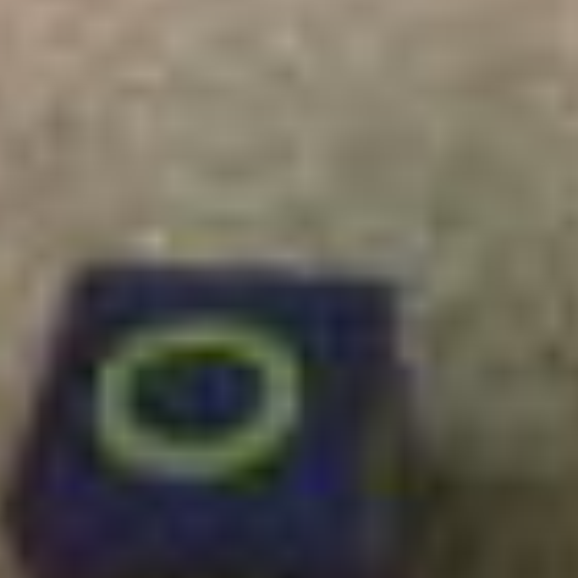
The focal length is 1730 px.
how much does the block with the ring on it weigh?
Can't tell from the photo.
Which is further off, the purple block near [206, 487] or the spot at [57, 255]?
spot at [57, 255]
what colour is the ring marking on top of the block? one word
Green
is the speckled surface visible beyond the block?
Yes, the speckled surface shows beyond the block.
